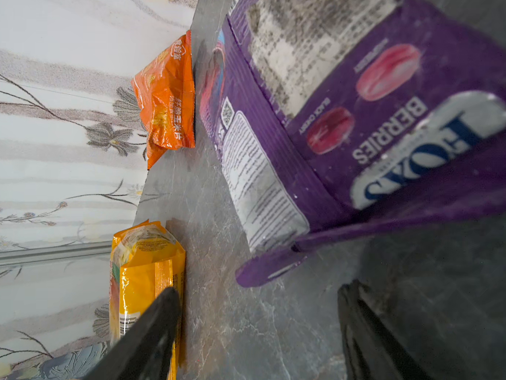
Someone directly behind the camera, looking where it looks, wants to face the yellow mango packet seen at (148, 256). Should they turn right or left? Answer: left
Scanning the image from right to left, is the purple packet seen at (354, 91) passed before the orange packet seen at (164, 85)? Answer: yes
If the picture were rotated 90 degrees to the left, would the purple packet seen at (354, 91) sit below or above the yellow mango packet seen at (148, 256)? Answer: above
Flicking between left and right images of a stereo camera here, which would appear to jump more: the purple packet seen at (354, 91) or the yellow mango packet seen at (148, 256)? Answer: the purple packet
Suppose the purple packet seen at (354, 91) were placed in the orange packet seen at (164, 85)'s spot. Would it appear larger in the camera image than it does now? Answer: no
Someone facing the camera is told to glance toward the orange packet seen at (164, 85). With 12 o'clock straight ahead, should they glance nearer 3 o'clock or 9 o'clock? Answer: 3 o'clock
